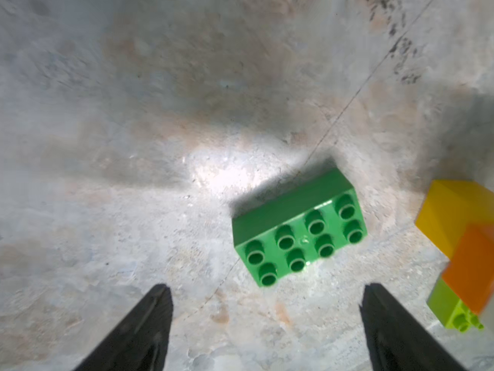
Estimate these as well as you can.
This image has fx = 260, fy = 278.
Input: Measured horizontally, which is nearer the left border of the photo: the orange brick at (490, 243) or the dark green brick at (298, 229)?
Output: the dark green brick
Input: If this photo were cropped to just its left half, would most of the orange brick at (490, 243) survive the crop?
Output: no
